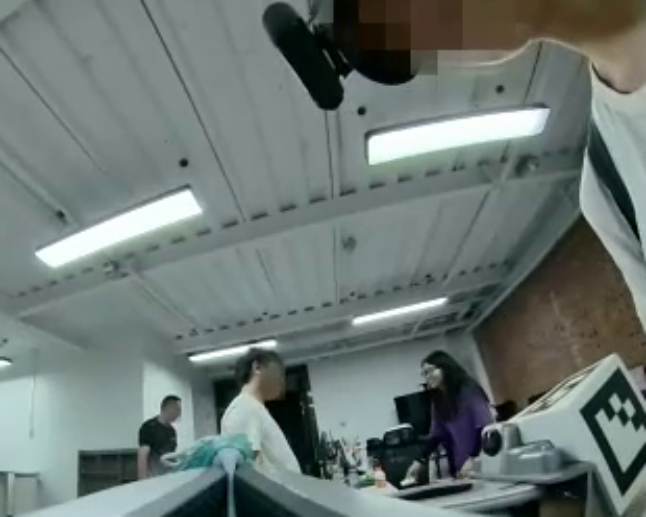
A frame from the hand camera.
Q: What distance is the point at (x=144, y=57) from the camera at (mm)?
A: 1373 millimetres
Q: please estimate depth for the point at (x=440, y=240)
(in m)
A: 3.707 metres
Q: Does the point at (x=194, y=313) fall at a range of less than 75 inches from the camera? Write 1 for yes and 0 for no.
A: 0
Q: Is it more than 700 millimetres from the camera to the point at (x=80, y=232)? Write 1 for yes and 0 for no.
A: 1
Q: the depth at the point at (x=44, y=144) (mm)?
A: 1457 millimetres
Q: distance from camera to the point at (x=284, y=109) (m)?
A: 1.928 metres
